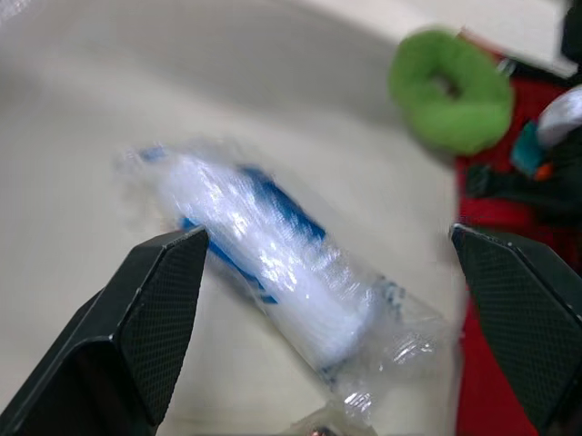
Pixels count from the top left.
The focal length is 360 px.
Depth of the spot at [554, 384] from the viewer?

The camera is 2.5 inches from the spot at [554, 384].

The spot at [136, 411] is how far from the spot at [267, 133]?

Straight line: 5.3 inches.

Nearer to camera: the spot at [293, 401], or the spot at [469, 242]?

It looks like the spot at [469, 242] is nearer.

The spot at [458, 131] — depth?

About 7.6 inches.

